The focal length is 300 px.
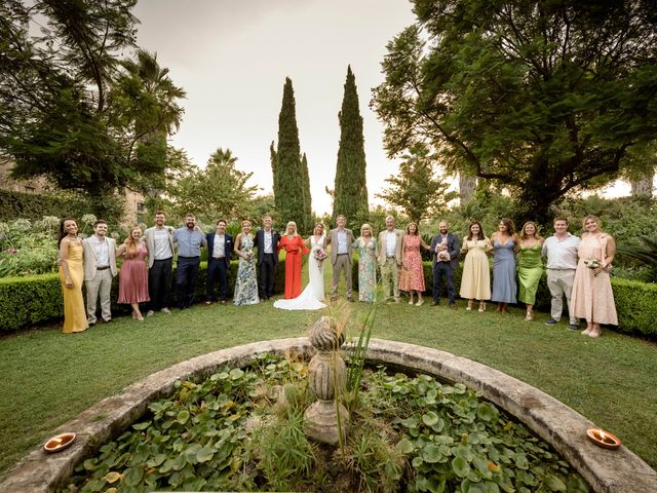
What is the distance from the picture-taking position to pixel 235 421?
88.4 inches

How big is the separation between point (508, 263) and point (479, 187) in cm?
1044

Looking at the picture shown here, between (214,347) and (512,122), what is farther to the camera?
(512,122)

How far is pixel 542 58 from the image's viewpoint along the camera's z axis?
8586 millimetres

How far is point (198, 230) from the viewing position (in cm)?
640

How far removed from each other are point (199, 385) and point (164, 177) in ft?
53.7

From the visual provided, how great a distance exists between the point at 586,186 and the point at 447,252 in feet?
36.1

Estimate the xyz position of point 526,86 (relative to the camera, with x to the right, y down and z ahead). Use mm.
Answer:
(5882, -4751, 8844)

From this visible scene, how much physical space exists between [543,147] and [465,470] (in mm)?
10398

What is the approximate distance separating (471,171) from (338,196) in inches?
400

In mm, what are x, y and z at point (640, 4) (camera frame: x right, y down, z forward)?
(8184, -6350, 7805)

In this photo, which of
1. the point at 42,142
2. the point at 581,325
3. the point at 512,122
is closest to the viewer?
the point at 581,325

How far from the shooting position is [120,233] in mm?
11570

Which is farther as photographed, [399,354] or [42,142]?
[42,142]

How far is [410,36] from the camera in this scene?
11.0 meters

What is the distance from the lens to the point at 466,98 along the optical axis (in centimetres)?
802

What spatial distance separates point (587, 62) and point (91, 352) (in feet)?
44.4

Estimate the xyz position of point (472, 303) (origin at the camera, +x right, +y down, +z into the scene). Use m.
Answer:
(3.16, 1.25, 6.52)

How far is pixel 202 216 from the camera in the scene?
14789 mm

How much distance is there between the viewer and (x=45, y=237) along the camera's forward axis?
8.23 m

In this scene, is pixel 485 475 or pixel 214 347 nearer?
pixel 485 475

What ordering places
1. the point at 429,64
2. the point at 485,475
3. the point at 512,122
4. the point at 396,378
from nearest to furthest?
the point at 485,475, the point at 396,378, the point at 512,122, the point at 429,64

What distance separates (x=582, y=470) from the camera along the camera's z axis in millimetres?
1668
